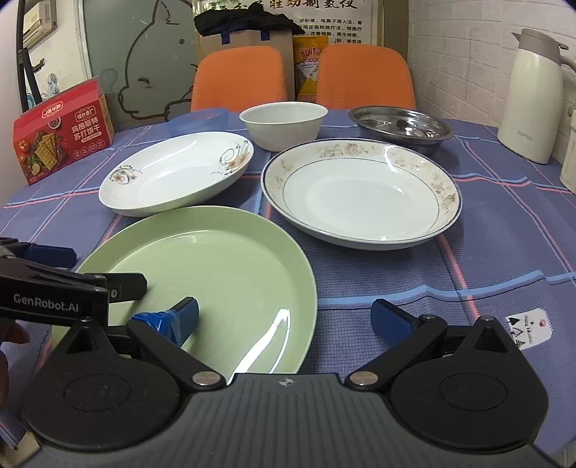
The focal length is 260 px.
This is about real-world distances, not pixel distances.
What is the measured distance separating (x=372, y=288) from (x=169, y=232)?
0.162 metres

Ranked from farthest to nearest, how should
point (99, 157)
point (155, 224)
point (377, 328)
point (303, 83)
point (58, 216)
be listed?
point (303, 83) > point (99, 157) > point (58, 216) > point (155, 224) > point (377, 328)

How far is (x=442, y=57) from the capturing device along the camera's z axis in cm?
73.3

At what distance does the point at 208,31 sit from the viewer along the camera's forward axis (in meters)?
0.913

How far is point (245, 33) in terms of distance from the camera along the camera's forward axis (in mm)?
921

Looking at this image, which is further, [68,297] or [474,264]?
[474,264]

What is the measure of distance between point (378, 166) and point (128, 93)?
1682 mm

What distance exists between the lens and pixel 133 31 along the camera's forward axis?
3.344 feet

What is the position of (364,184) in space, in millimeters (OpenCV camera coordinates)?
(76, -50, 258)

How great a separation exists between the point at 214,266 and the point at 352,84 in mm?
882

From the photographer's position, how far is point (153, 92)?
1.294 m

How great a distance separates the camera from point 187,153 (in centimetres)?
32.3

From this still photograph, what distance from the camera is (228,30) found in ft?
2.960

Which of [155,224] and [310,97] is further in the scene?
[310,97]

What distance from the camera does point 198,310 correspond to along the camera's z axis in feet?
0.474

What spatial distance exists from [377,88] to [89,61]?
172.8 centimetres

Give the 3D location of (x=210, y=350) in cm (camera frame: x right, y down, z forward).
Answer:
(-4.3, 6.4, 13.5)
